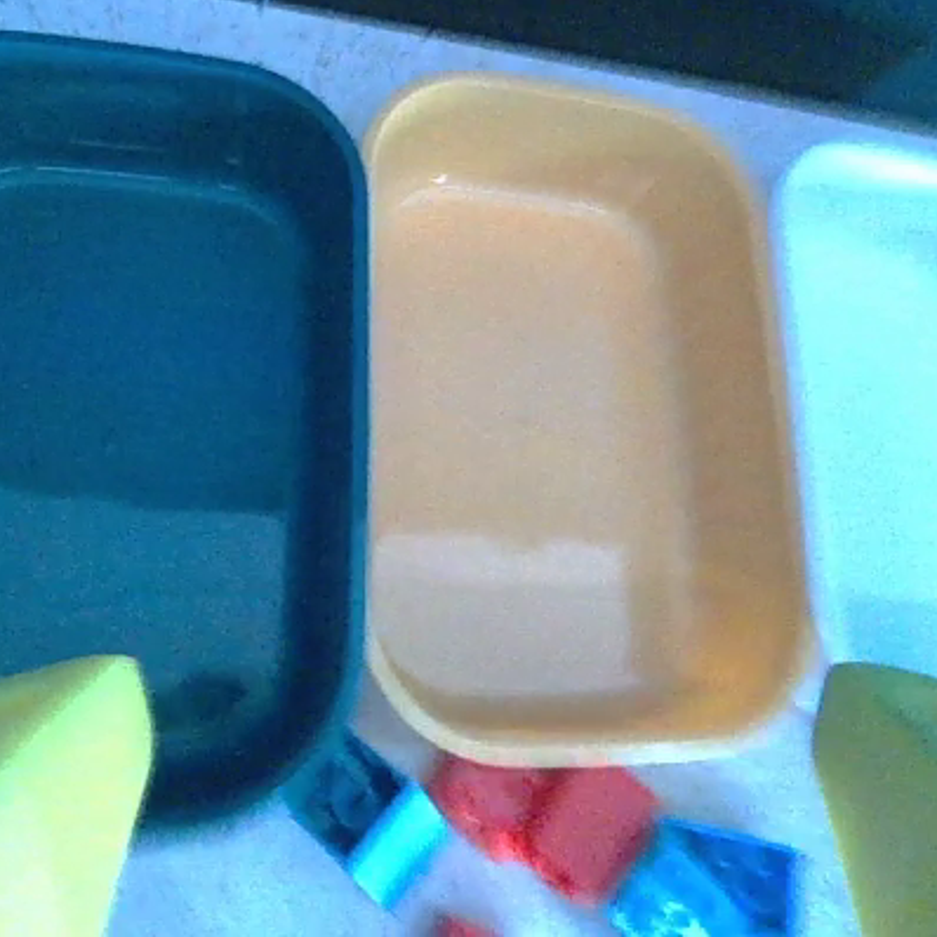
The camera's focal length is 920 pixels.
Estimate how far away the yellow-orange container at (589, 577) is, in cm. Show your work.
Real size ≈ 24.2 cm
Opposite edges: (586, 92), (589, 761)
Size in the image = √((589 − 586)² + (761 − 92)²) = 669 px
Distance = focal length × real size ÷ size in the image = 920 × 24.2 ÷ 669 = 33.3 cm
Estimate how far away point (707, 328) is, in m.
0.386
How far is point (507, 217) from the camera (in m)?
0.404
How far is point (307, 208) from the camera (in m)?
0.354
